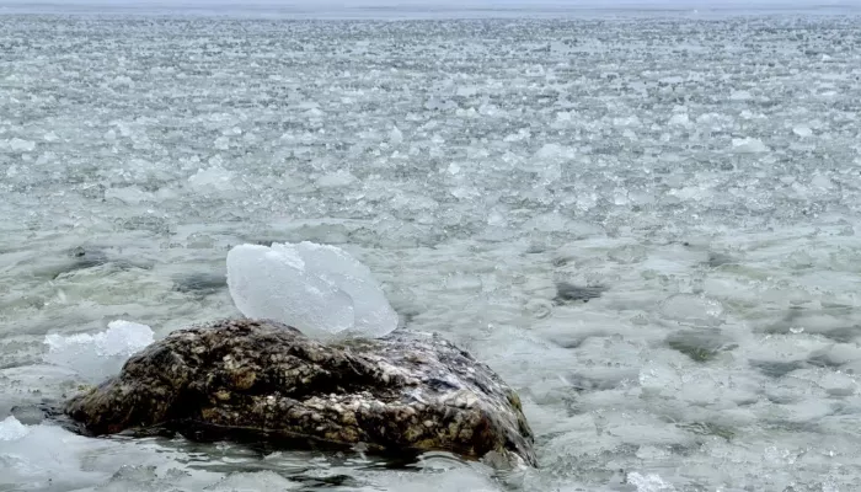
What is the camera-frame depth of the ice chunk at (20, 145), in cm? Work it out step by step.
Edges: (8, 143), (34, 148)
True span across the view ≈ 29.8 cm
Span in the image = sqrt((34 - 8)^2 + (148 - 143)^2) = 26 px
Focal length ≈ 1040 px
Distance from the camera = focal length * true span / span in the image = 1040 * 29.8 / 26 = 1192.0 cm
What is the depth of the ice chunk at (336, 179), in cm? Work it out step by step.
Edges: (316, 182), (356, 177)
True span across the view ≈ 38.2 cm
Span in the image = sqrt((356 - 316)^2 + (182 - 177)^2) = 40 px
Distance from the camera = focal length * true span / span in the image = 1040 * 38.2 / 40 = 993.2 cm
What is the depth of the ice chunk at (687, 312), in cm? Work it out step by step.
Edges: (660, 305), (722, 314)
True span across the view ≈ 38.5 cm
Span in the image = sqrt((722 - 660)^2 + (314 - 305)^2) = 63 px
Distance from the camera = focal length * true span / span in the image = 1040 * 38.5 / 63 = 635.6 cm
